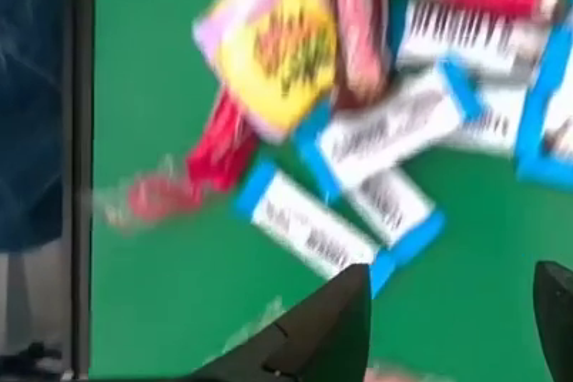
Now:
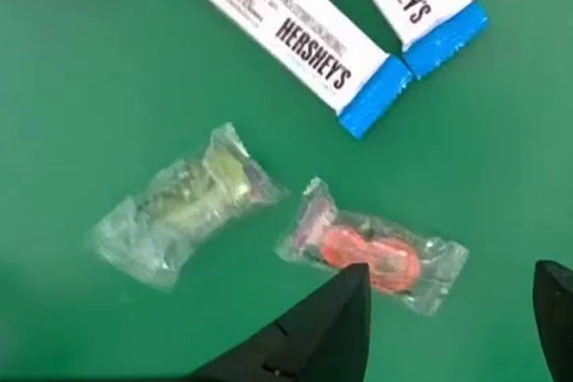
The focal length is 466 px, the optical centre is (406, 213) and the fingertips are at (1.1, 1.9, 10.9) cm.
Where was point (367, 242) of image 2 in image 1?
[378, 380]
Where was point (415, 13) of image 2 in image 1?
[393, 224]
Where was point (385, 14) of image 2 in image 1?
[374, 227]
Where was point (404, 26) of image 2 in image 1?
[387, 233]
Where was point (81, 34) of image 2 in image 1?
[185, 254]
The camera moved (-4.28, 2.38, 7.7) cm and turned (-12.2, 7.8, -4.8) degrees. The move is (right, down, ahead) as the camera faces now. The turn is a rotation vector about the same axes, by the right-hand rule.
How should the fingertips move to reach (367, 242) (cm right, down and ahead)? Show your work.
In image 1: (378, 380)
Lens distortion: small
Corrected for the turn = (378, 380) rotated by (12.2, -7.8, 4.8) degrees = (307, 271)
Shift in x = 307 − 367 = -60 px
Pixels from centre = 307 − 406 = -99 px
Depth = (focal length × move right − pixels from centre × move ahead) ÷ shift = (466 × (-4.28) − (-99) × 7.7) ÷ (-60) = (-1994.48 − (-762.3)) ÷ (-60) = -1232.18 ÷ (-60) = 20.5 cm
Right of the camera = (x − centre x) × depth ÷ focal length = (367 − 406) × 20.5 ÷ 466 = -1.7 cm
Down from the camera = (y − centre y) × depth ÷ focal length = (242 − 213) × 20.5 ÷ 466 = 1.3 cm
Offset = (right, down, depth) − fingertips = (-1.7, 1.3, 20.5) − (1.1, 1.9, 10.9) = (-2.8, -0.6, 9.6) cm
Would closing now pinch that exact spot? no
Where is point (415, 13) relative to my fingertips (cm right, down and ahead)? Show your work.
In image 1: (393, 224)
Lens distortion: small
Corrected for the turn = (393, 224) rotated by (12.2, -7.8, 4.8) degrees = (331, 119)
Shift in y = 119 − 13 = 106 px
Pixels from centre = 119 − 213 = -94 px
Depth = (focal length × move down − pixels from centre × move ahead) ÷ shift = (466 × 2.38 − (-94) × 7.7) ÷ 106 = (1109.08 − (-723.8)) ÷ 106 = 1832.88 ÷ 106 = 17.3 cm
Right of the camera = (x − centre x) × depth ÷ focal length = (415 − 406) × 17.3 ÷ 466 = 0.3 cm
Down from the camera = (y − centre y) × depth ÷ focal length = (13 − 213) × 17.3 ÷ 466 = -7.4 cm
Offset = (right, down, depth) − fingertips = (0.3, -7.4, 17.3) − (1.1, 1.9, 10.9) = (-0.8, -9.3, 6.4) cm
Would closing now pinch that exact spot? no
